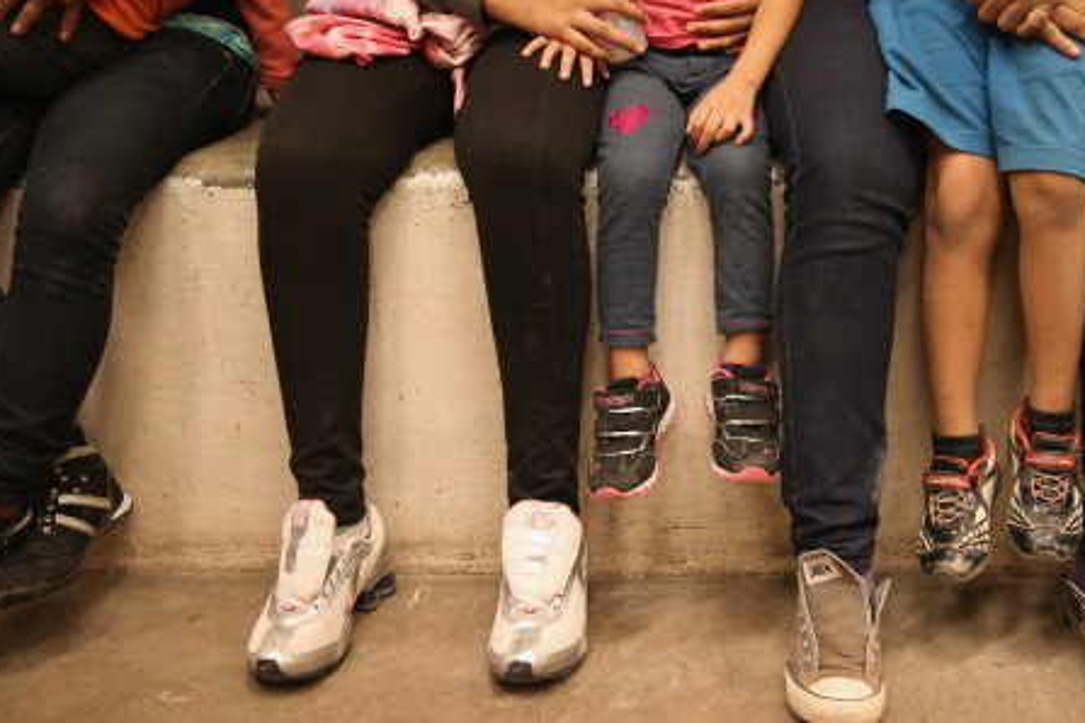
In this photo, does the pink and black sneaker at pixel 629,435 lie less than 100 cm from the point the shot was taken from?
No.
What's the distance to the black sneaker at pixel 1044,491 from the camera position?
Maybe 137 cm.
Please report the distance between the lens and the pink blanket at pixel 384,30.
The pink blanket at pixel 384,30 sits about 152 cm away.
